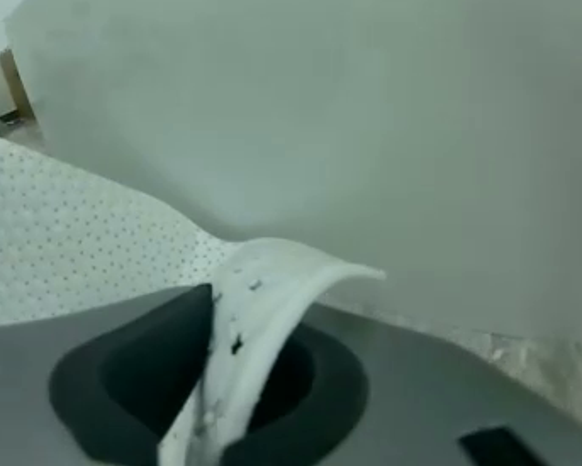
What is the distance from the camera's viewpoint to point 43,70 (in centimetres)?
35.2

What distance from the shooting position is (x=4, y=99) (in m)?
1.18

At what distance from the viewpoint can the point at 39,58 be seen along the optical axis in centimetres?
32.7

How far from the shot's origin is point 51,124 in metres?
0.48

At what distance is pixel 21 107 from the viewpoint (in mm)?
1295

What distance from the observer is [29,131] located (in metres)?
1.12
